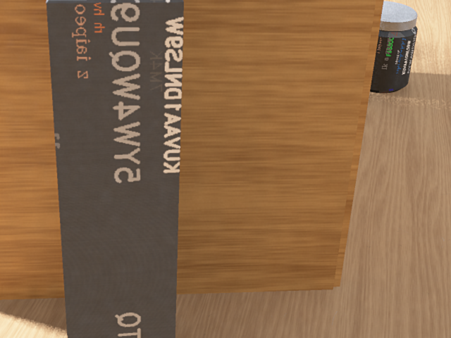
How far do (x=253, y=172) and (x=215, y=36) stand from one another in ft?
0.36

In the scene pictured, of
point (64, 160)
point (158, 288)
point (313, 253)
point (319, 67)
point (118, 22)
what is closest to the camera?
point (118, 22)

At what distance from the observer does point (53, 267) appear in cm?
62.7

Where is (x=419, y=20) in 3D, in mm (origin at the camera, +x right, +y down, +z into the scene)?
(296, -227, 1245)

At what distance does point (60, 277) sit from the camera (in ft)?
2.08

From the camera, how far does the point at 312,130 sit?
59.1 cm

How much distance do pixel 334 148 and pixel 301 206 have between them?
5.4cm

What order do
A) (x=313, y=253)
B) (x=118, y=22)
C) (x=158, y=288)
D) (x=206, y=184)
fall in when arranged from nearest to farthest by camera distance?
(x=118, y=22) < (x=158, y=288) < (x=206, y=184) < (x=313, y=253)

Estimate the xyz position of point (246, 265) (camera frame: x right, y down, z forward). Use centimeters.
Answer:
(1.6, 7.7, 64.7)

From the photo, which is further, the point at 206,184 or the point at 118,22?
the point at 206,184

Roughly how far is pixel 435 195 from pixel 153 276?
48.9 centimetres

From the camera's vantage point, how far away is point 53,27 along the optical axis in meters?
0.31

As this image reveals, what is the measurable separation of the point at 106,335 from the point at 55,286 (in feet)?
0.83

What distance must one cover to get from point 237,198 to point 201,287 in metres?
0.09

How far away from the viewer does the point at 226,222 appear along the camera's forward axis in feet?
2.05

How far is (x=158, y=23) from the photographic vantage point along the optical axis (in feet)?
1.04

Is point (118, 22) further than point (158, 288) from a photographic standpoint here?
No

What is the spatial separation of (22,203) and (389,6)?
57.8 cm

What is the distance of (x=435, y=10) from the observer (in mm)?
1288

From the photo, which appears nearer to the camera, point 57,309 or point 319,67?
point 319,67

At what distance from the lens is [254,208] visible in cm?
62.0

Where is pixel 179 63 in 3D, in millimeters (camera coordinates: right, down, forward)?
(-19, -43, 328)

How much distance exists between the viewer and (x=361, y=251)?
0.72 metres
